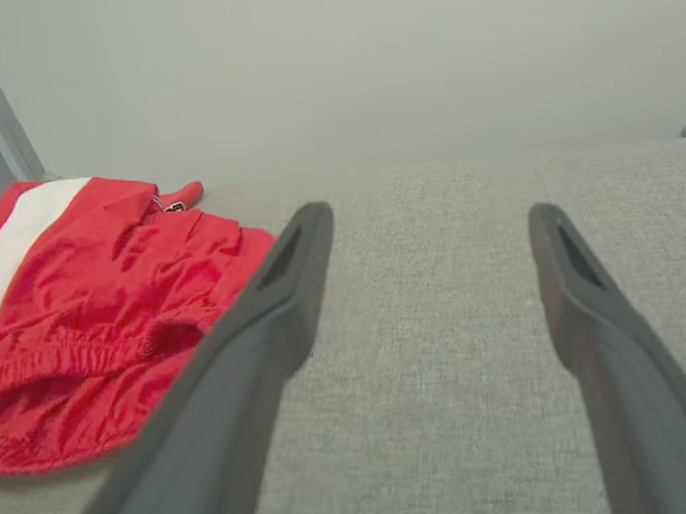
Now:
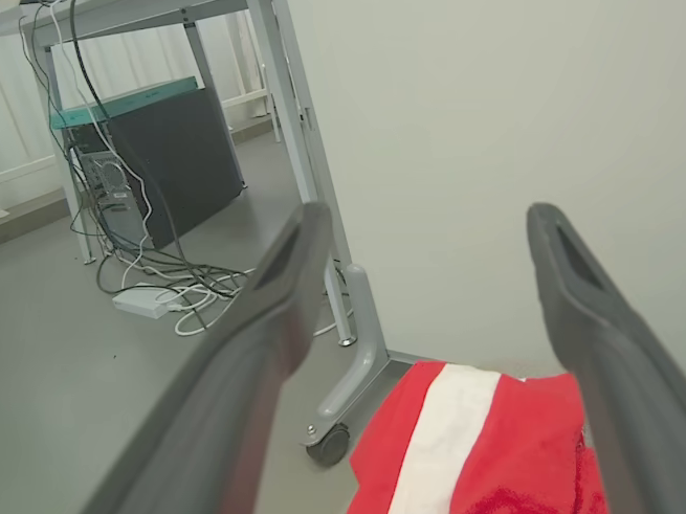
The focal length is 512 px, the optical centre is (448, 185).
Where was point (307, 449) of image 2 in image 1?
hidden
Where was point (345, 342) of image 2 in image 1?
hidden
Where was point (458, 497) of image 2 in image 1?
[29, 256]
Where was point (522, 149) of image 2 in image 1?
[187, 26]
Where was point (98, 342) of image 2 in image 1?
out of view
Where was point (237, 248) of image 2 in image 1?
out of view
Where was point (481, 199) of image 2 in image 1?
[161, 83]
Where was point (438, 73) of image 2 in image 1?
out of view
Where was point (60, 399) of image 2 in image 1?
out of view
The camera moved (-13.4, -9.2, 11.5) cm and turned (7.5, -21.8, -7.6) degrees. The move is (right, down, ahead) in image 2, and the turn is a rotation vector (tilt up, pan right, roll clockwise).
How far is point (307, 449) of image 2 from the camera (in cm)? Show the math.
In image 1: hidden, so can't triangulate
Depth by eye ≈ 79.4 cm
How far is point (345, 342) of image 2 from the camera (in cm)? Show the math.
In image 1: hidden, so can't triangulate
Depth by eye ≈ 105.9 cm
